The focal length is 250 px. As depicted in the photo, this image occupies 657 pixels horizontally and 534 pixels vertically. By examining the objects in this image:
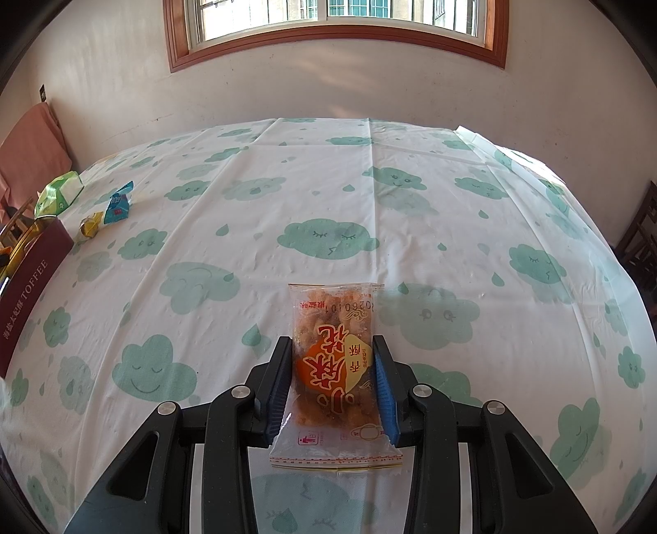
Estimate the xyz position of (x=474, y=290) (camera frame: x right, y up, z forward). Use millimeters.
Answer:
(99, -8, 152)

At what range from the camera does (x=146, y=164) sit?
34.2 cm

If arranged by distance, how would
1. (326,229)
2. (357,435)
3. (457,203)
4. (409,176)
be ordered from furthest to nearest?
(409,176) → (457,203) → (326,229) → (357,435)

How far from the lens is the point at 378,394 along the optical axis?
0.095m

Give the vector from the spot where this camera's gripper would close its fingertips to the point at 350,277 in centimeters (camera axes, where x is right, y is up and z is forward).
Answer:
(1.2, 3.7, 3.2)

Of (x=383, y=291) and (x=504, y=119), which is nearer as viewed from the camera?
(x=383, y=291)

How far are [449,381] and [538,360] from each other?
0.232 ft

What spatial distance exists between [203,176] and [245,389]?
0.285 meters

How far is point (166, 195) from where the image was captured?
0.826ft

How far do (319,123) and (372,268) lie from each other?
0.354 m

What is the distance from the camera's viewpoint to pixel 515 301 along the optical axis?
145 mm

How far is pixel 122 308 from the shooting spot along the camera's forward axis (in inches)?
5.79

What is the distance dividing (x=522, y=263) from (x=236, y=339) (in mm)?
224

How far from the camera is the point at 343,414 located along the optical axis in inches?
3.95

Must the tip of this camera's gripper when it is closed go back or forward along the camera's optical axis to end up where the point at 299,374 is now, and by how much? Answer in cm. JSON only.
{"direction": "back", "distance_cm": 2.2}

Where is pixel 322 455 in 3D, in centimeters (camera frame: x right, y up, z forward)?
(-0.3, -8.0, 9.4)

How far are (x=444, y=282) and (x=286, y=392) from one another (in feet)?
0.398

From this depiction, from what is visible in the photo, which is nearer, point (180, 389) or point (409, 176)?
point (180, 389)

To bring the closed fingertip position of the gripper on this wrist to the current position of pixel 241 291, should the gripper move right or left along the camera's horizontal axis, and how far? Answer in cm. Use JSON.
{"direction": "left", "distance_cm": 5.8}

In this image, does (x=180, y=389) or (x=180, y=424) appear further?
(x=180, y=389)

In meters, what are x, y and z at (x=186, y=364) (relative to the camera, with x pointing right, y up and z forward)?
(-0.082, -0.050, 0.123)

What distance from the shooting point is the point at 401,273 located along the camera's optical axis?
0.163 m

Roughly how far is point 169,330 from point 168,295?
1.20 inches

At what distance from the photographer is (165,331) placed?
0.136 m

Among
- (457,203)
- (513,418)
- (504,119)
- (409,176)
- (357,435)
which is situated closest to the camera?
(513,418)

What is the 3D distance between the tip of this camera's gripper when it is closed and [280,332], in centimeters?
3.0

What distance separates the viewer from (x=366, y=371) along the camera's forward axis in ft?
0.344
